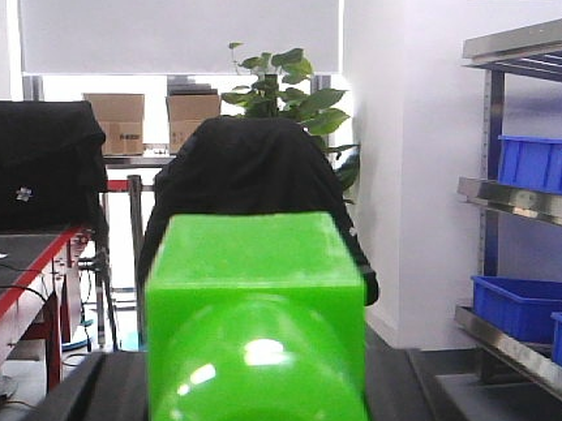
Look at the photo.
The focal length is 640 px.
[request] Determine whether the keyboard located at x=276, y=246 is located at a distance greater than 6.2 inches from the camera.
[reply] can't see any keyboard
[request] Give the pixel coordinates of the glossy green block.
[reply] x=256, y=356
